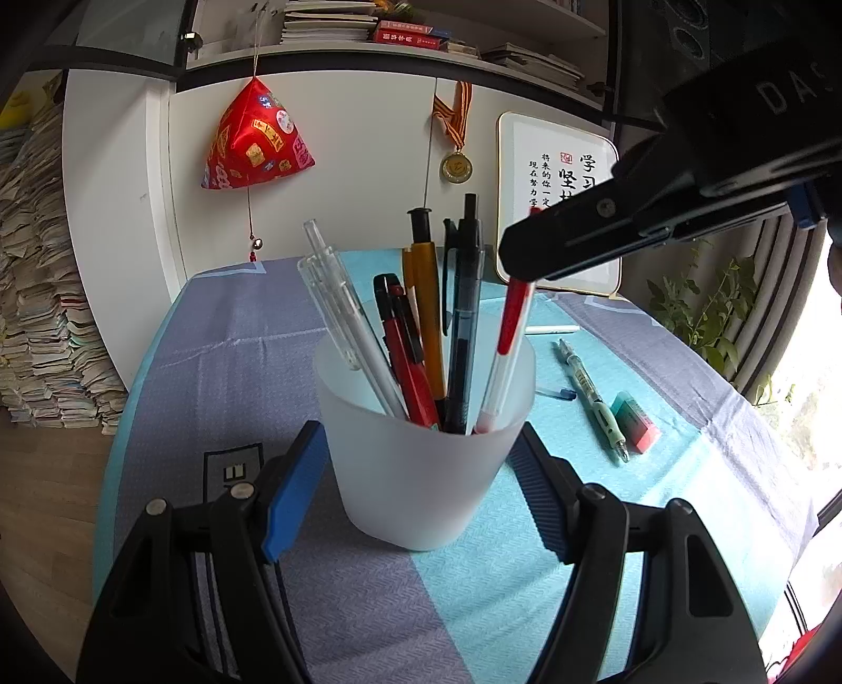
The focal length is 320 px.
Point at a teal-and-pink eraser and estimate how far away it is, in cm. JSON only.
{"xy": [641, 433], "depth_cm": 18.4}
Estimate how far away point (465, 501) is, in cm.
10.3
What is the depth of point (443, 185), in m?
0.623
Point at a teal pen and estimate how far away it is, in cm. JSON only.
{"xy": [600, 409], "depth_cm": 20.7}
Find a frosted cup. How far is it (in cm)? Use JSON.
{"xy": [413, 485], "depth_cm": 9.1}
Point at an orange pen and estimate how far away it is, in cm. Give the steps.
Pixel: (425, 267)
Edge pixels: (420, 207), (434, 400)
Apparent span = √((434 - 420)² + (400 - 207)²) = 194 px
Real span ≈ 7.6 cm
Distance from the camera = focal length × real span / apparent span = 320 × 7.6 / 194 = 12.5 cm
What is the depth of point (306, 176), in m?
0.518
